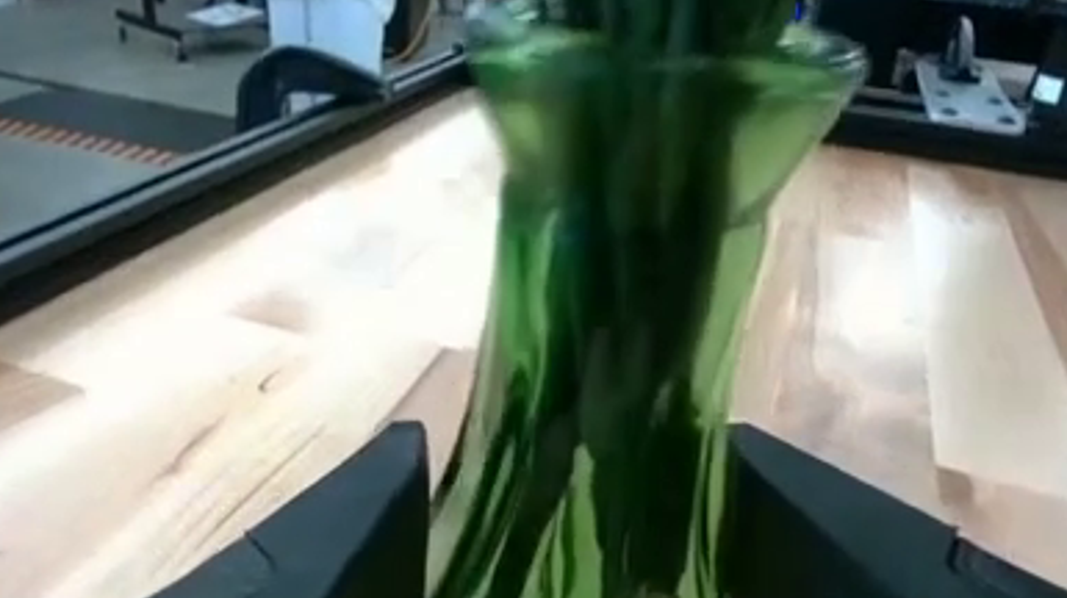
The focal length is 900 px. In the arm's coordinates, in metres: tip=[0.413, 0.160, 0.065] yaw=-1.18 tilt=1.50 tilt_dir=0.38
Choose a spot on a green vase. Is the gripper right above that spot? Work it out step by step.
Green vase: pixel (638, 383)
Going straight down, the gripper lands: below the image
Gap right in the image ≈ 0.004 m
Gap up in the image ≈ -0.015 m (as if seen from straight overhead; perspective puts the point's pixel above the landing spot)
Image right, in the arm's axes = (cos(yaw), sin(yaw)) = (cos(-1.18), sin(-1.18)) = (0.381, -0.925)
Image up, in the arm's axes = (-sin(yaw), cos(yaw)) = (0.925, 0.381)
Move = gap right * image right + gap up * image up = 0.004 * (0.381, -0.925) + (-0.015) * (0.925, 0.381) = (-0.012, -0.009) m
New position = tip + move = (0.413, 0.160) + (-0.012, -0.009) = (0.401, 0.151) m
Length of the move = sqrt((-0.012)^2 + (-0.009)^2) = 0.015 m
Lined up (within 0.02 m)? 0.015 < 0.02, so yes
